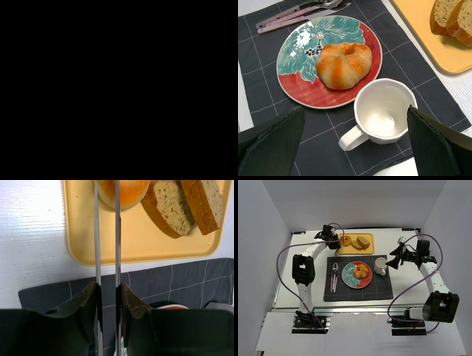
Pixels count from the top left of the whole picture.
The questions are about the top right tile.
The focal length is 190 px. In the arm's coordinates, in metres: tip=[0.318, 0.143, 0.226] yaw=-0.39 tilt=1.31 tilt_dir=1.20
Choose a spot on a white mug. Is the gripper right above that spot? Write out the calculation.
White mug: pixel (383, 111)
Going straight down, the gripper lands at: (363, 140)
Error right in the image ≈ 0.030 m
Error up in the image ≈ 0.053 m
Image right, in the arm's axes = (cos(yaw), sin(yaw)) = (cos(-0.39), sin(-0.39)) = (0.925, -0.380)
Image up, in the arm's axes = (-sin(yaw), cos(yaw)) = (0.380, 0.925)
Move = error right * image right + error up * image up = 0.030 * (0.925, -0.380) + 0.053 * (0.380, 0.925) = (0.048, 0.038) m
Target = tip + move = (0.318, 0.143) + (0.048, 0.038) = (0.366, 0.181) m
Distance to move = sqrt(0.048^2 + 0.038^2) = 0.061 m
Lined up (within 0.02 m)? 0.061 >= 0.02, so no
